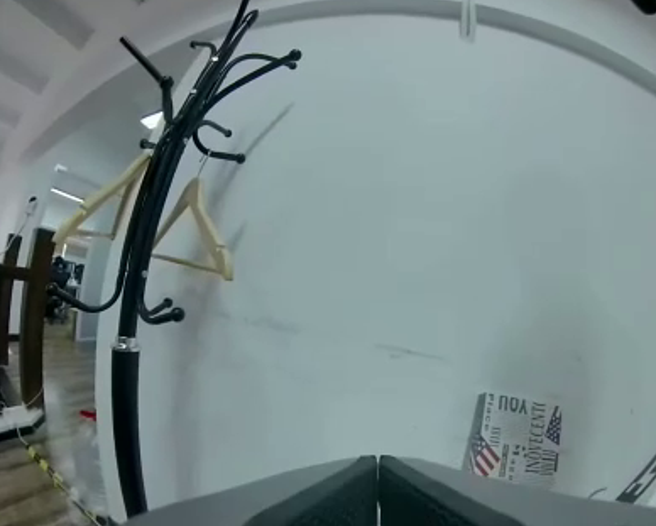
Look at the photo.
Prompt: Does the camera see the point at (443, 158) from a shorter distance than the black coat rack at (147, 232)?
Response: no

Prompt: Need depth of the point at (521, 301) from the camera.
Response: 41.9 cm

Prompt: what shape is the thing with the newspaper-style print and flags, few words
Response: Roughly rectangular

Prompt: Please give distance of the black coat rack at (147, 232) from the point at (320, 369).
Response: 41.3 cm

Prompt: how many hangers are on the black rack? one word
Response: Two

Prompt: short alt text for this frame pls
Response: Coat stand against a white wall

